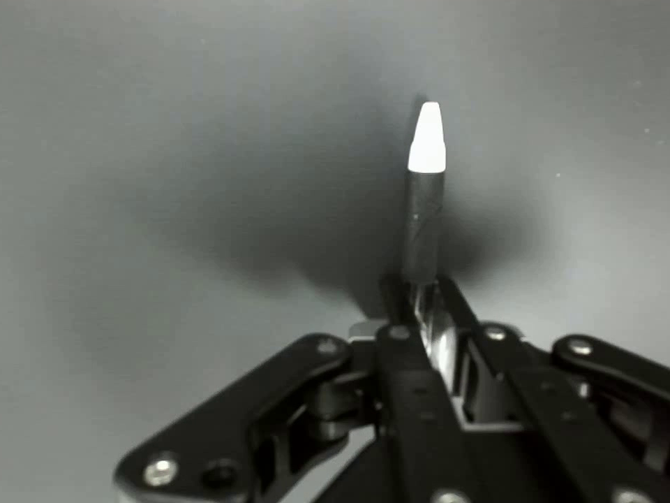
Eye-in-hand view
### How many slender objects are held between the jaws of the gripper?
One object

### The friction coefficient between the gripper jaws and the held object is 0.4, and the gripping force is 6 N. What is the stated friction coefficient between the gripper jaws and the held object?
0.4

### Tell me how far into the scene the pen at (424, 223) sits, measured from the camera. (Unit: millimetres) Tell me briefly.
It's roughly 161 mm from the lens.

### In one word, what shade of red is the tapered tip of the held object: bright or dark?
White

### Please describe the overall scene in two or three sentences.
A black mechanical gripper reaches in from the bottom of the view and holds a slender, pen-like object upright in the frame. The object has a bright white tapered tip, a dark grey section below it and a shiny, transparent-looking part near the jaws. The background is a plain grey surface with soft shadows around the object.

